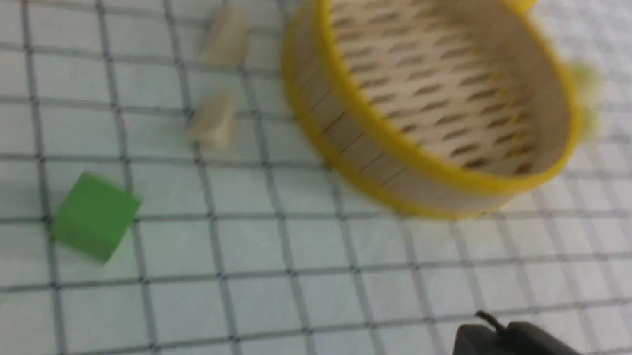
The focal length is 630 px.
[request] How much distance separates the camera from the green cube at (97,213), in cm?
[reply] 32.5
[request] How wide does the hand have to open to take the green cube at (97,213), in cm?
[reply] 3.5
